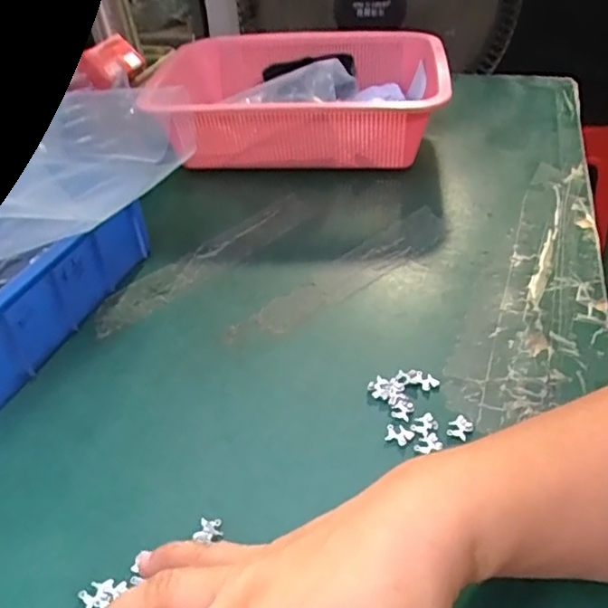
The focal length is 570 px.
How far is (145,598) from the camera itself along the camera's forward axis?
0.217 metres

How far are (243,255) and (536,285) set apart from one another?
0.761 feet

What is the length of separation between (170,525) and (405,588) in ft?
0.498

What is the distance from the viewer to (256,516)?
304mm

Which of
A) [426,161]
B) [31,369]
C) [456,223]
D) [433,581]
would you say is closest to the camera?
[433,581]

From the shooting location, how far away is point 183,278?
0.460 metres

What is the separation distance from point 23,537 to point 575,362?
34.3cm

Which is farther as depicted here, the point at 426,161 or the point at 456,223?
the point at 426,161

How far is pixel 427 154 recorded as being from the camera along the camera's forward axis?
1.949 feet

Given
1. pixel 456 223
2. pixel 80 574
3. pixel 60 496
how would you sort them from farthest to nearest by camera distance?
pixel 456 223, pixel 60 496, pixel 80 574

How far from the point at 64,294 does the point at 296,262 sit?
0.177 m

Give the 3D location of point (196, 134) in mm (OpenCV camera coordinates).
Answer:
(-103, -163, 546)

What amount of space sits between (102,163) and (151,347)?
0.528 feet

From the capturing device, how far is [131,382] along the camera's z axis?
37.6cm

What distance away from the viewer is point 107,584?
278mm

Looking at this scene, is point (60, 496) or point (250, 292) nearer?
point (60, 496)

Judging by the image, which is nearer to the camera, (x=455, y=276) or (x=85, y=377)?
(x=85, y=377)

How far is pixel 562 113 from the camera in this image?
0.631 m

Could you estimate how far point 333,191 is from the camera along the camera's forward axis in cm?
55.1

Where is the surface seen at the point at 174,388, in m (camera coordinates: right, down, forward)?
(-0.085, 0.055, 0.371)

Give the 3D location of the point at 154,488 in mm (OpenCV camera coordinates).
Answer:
(-83, 102, 316)

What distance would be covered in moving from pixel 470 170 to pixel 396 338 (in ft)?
0.869

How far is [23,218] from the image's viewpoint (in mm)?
402
